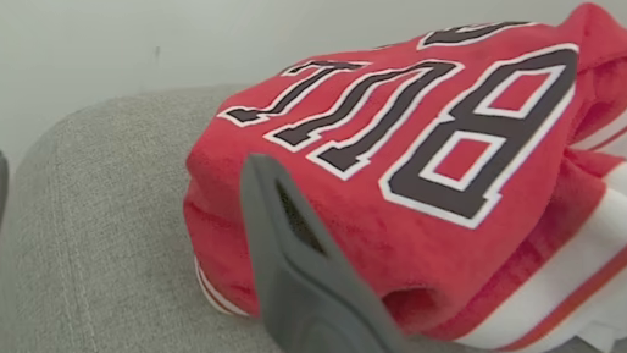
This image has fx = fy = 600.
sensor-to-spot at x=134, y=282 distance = 22cm
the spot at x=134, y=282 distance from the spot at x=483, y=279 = 12cm
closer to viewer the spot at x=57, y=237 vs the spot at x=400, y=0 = The spot at x=57, y=237
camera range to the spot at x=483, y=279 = 17cm
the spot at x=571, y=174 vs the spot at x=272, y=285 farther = The spot at x=571, y=174
